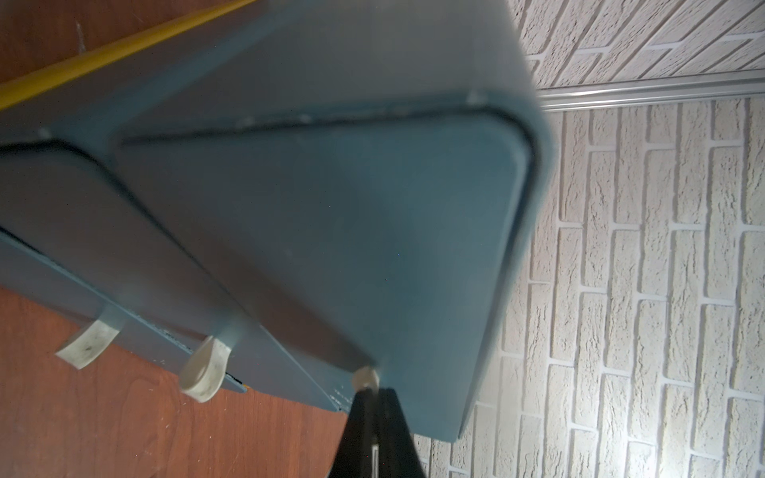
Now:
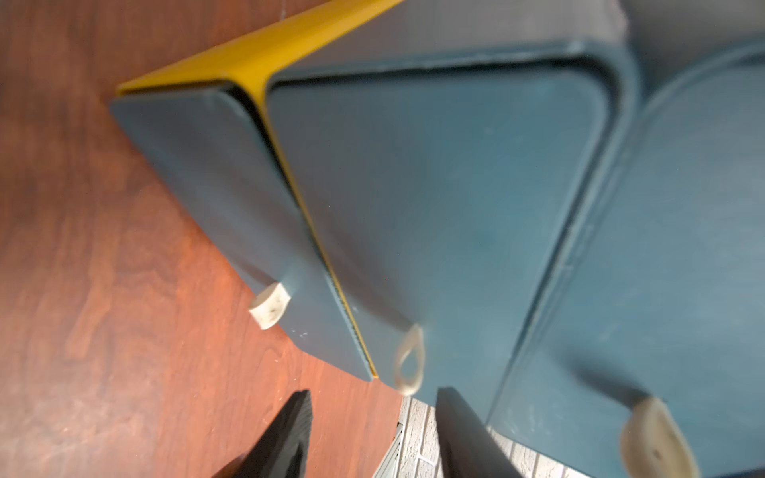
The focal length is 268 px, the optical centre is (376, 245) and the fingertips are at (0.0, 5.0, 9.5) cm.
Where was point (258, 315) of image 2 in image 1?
[68, 356]
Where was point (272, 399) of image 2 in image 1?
[154, 428]
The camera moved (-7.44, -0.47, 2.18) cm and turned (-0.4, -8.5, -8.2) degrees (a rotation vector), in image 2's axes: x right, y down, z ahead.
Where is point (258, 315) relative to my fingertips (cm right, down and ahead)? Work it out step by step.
Same point in image 1: (68, 356)
Lens distortion: small
Corrected for the turn = (68, 356) rotated by (0.4, 8.5, 8.2) degrees = (138, 302)
Parallax in x = 138 − 258 = -120 px
Pixels from centre = 138 − 376 = -238 px
Depth = (focal length × move right − pixels from centre × move ahead) / parallax = (268 × (-7.44) − (-238) × 2.18) / (-120) = (-1993.92 − (-518.84)) / (-120) = -1475.08 / (-120) = 12.3 cm
Right of the camera ≈ -5.4 cm
Down from the camera ≈ 3.0 cm
From the fingertips = (right, down, depth) − fingertips = (-5.4, 3.0, 12.3) − (0.0, 5.0, 9.5) = (-5.4, -2.0, 2.8) cm
If I closed now, would that point be between the fingertips? no
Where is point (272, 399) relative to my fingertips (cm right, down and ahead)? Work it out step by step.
Same point in image 1: (154, 428)
Lens distortion: small
Corrected for the turn = (154, 428) rotated by (0.4, 8.5, 8.2) degrees = (195, 379)
Parallax in x = 195 − 272 = -77 px
Pixels from centre = 195 − 376 = -181 px
Depth = (focal length × move right − pixels from centre × move ahead) / parallax = (268 × (-7.44) − (-181) × 2.18) / (-77) = (-1993.92 − (-394.58)) / (-77) = -1599.34 / (-77) = 20.8 cm
Right of the camera ≈ -8.1 cm
Down from the camera ≈ 11.2 cm
From the fingertips = (right, down, depth) − fingertips = (-8.1, 11.2, 20.8) − (0.0, 5.0, 9.5) = (-8.1, 6.2, 11.3) cm
If I closed now, would that point be between the fingertips? no
